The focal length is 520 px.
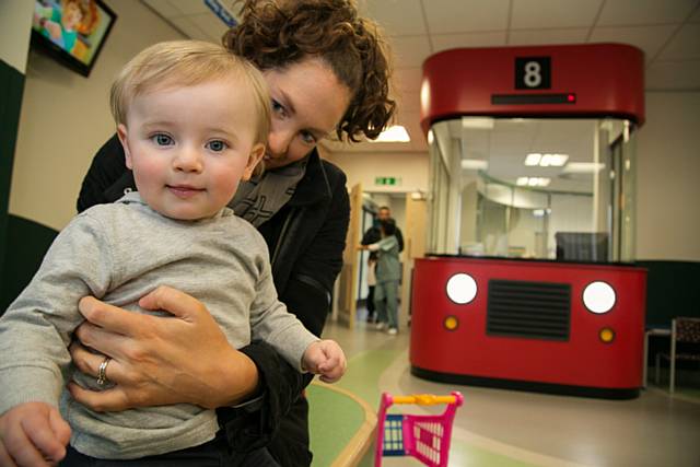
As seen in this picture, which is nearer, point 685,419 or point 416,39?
point 685,419

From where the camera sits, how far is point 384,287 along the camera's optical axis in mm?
7016

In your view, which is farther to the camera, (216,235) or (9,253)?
(9,253)

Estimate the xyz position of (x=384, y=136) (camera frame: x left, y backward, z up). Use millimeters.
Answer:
(-505, -7555, 1428)

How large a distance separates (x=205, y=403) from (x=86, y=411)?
0.51 feet

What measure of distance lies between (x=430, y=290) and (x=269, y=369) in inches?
137

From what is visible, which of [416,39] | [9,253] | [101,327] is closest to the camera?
[101,327]

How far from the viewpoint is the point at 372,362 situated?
477cm

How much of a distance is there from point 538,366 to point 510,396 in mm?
350

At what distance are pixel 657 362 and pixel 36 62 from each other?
5558 millimetres

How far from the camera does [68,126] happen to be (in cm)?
371

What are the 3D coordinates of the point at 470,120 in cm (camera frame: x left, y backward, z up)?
(-101, -430, 94)

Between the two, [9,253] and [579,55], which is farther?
[579,55]

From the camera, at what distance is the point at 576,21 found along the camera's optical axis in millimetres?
4148

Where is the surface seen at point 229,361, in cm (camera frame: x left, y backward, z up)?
(18, -78, -19)

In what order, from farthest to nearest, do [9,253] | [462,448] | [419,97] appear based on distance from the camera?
[419,97] > [9,253] > [462,448]

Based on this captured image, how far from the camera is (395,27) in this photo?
4461mm

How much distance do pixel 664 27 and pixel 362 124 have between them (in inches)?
164

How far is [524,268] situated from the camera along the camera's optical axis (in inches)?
159

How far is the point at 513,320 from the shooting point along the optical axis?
13.2 feet

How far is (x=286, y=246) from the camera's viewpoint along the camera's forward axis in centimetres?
111

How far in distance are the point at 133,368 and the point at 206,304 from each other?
14 cm

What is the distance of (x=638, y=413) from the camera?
3.56 meters
